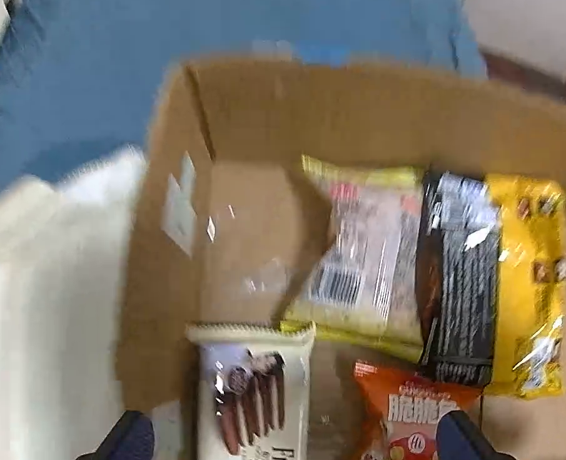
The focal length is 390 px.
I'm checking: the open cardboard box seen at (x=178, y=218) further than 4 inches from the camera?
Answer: Yes
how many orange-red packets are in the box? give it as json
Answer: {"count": 1}
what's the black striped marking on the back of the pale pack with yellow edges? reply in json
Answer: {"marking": "barcode"}
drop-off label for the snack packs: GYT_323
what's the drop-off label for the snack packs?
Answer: GYT_323
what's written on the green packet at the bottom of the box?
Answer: that packet is orange-red, not green; it has chinese characters on it
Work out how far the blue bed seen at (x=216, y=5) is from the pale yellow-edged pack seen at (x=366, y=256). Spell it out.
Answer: Thirty-four inches
